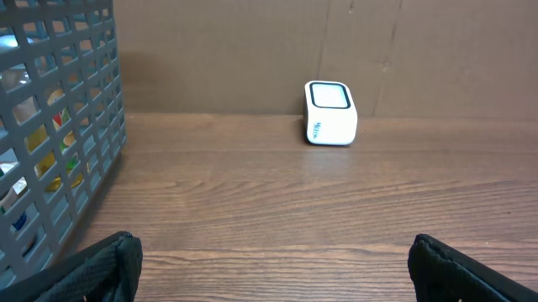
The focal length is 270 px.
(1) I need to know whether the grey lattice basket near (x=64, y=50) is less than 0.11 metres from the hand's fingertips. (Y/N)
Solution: N.
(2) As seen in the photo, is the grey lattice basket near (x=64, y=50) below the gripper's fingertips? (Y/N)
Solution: N.
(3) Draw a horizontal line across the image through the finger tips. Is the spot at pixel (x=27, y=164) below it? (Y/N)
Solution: N.
